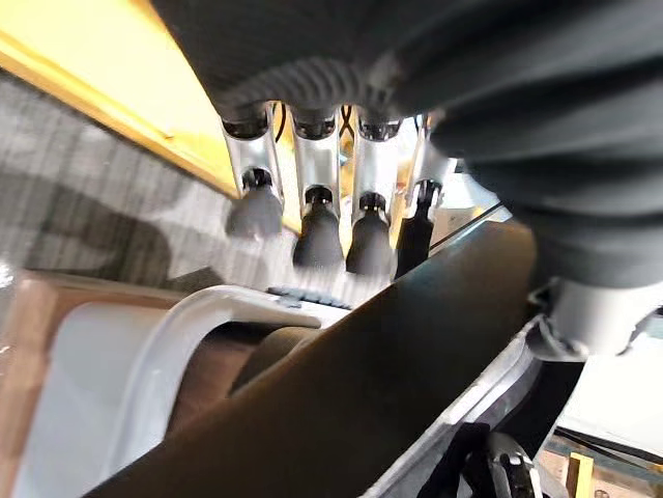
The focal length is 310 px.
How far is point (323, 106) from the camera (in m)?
0.083
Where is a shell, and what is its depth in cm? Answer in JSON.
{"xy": [363, 405], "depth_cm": 8.1}
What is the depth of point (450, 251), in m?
0.119
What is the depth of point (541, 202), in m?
0.059
